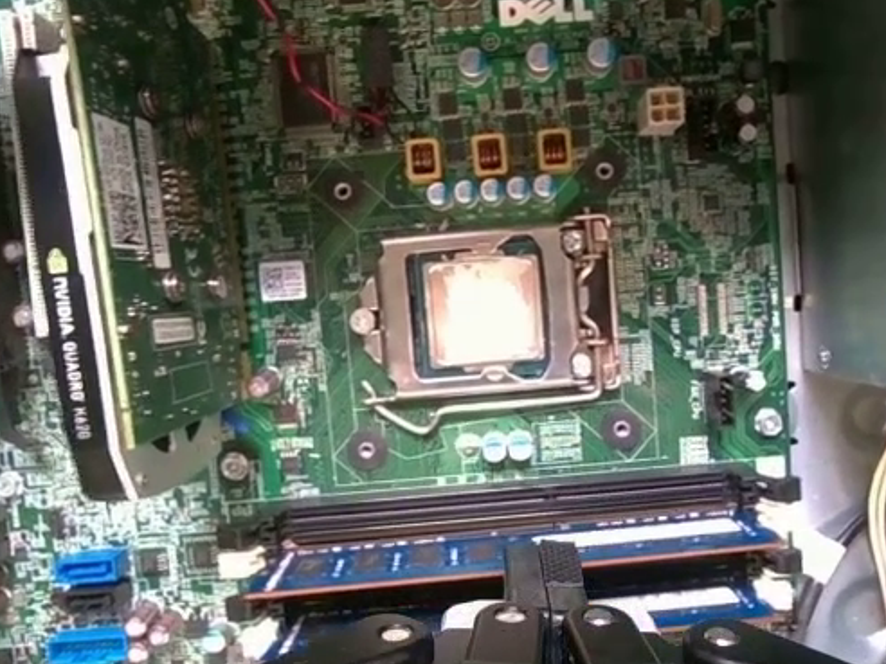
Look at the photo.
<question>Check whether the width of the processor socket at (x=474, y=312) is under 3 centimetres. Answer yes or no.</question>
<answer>No</answer>
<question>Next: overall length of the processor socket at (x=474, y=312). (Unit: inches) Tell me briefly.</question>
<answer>Along its longest axis, the processor socket at (x=474, y=312) measures 2.9 inches.</answer>
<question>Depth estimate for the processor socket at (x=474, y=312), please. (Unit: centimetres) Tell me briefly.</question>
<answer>The estimated depth of the processor socket at (x=474, y=312) from the camera is 20.2 centimetres.</answer>
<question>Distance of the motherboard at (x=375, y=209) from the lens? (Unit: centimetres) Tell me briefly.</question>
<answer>Measured from the camera, the motherboard at (x=375, y=209) is 20.4 centimetres away.</answer>
